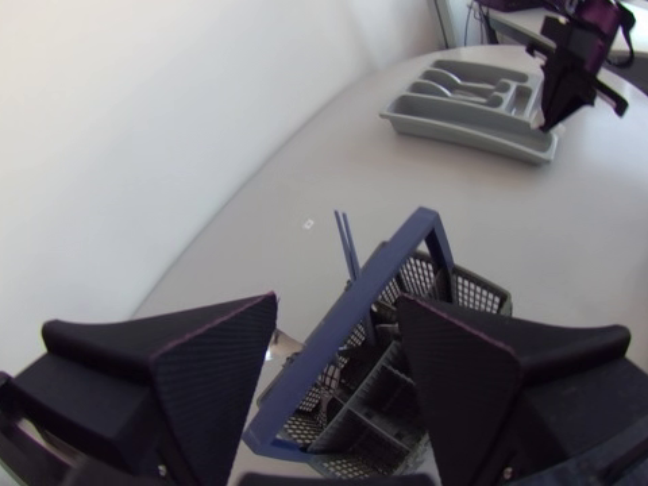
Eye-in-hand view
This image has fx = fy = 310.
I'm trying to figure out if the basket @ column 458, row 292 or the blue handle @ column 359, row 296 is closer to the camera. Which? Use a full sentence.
Between the blue handle @ column 359, row 296 and the basket @ column 458, row 292, the nearer to the camera turns out to be the blue handle.
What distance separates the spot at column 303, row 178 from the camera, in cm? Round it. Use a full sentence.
In this image, the depth of the spot at column 303, row 178 is roughly 65 centimetres.
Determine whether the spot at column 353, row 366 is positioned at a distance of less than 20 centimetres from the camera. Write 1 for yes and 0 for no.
0
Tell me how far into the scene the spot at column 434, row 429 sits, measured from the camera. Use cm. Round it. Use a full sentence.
The distance between the lens and the spot at column 434, row 429 is 8 centimetres.
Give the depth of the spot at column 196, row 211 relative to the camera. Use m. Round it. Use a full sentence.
The spot at column 196, row 211 has a depth from the camera of 0.68 metres.
